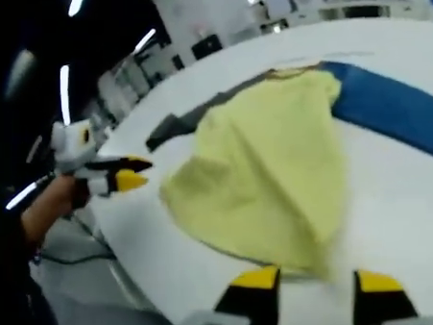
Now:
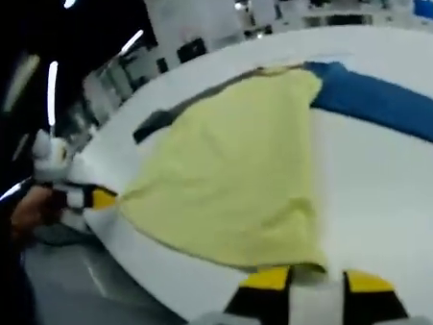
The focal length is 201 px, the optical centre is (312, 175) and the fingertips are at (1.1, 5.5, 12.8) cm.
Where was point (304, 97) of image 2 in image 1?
[324, 100]
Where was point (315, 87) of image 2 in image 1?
[334, 89]
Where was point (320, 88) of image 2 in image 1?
[339, 91]
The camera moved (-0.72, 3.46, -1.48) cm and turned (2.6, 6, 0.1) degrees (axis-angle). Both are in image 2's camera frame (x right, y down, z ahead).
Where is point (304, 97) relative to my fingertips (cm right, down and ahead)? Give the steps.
Same point in image 1: (324, 100)
Lens distortion: too large to triangulate
Estimated depth ≈ 28.0 cm
Right of the camera ≈ -1.1 cm
Down from the camera ≈ -11.4 cm
Offset = (right, down, depth) - fingertips = (-1.1, -11.4, 28.0) - (1.1, 5.5, 12.8) = (-2.2, -16.9, 15.2) cm
Would closing now pinch that exact spot? no
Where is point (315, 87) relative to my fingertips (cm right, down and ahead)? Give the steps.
Same point in image 1: (334, 89)
Lens distortion: too large to triangulate
Estimated depth ≈ 29.1 cm
Right of the camera ≈ 0.5 cm
Down from the camera ≈ -13.7 cm
Offset = (right, down, depth) - fingertips = (0.5, -13.7, 29.1) - (1.1, 5.5, 12.8) = (-0.6, -19.2, 16.3) cm
Would closing now pinch that exact spot? no
